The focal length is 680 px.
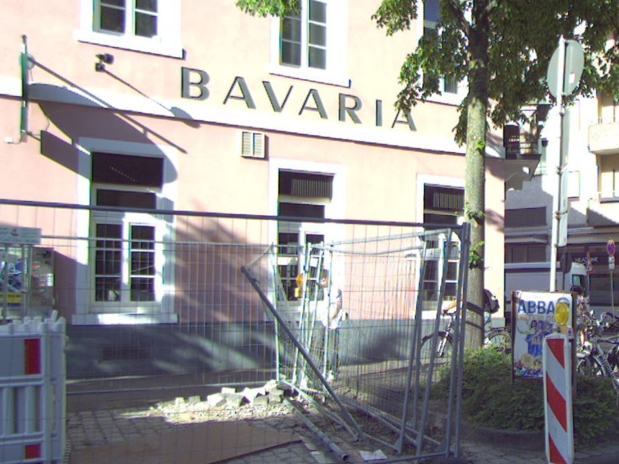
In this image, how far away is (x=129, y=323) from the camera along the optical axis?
37.8ft

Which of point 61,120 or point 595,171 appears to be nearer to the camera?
point 61,120

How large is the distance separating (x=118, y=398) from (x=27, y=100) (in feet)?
15.9

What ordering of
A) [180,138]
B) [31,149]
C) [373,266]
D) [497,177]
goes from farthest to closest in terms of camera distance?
1. [497,177]
2. [373,266]
3. [180,138]
4. [31,149]

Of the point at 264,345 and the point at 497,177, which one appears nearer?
the point at 264,345

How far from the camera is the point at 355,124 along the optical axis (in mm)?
13156

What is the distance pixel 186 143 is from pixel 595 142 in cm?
2020

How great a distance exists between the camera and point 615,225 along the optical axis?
26.6 metres

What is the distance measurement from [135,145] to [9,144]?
174 cm

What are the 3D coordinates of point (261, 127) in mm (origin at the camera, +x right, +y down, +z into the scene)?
(-785, -1755, 12508)

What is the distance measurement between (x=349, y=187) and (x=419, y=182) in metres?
1.57

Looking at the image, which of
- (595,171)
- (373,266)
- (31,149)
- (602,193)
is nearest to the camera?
(31,149)

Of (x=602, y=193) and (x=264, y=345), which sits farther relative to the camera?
(x=602, y=193)

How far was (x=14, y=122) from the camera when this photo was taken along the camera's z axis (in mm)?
11096

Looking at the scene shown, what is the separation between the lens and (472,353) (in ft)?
26.1

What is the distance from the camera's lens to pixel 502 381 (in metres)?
6.76

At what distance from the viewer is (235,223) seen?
12227 millimetres

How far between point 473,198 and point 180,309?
18.7ft

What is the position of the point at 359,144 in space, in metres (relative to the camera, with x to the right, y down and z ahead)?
(0.99, -1.61, 13.16)

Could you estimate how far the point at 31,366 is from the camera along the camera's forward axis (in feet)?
17.3

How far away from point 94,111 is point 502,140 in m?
8.33

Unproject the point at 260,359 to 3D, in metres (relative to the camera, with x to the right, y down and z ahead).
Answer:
(-0.84, 2.16, 12.22)

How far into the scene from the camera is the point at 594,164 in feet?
91.4
